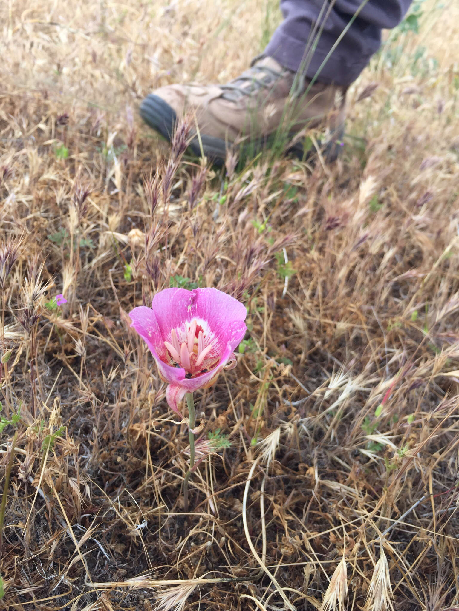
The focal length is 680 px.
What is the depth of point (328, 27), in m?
0.93
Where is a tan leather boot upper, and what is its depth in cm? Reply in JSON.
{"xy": [249, 105], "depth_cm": 93.9}
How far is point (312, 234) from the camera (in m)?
0.90
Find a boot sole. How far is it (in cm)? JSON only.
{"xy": [217, 146], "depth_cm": 94.0}
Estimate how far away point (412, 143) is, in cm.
109.2
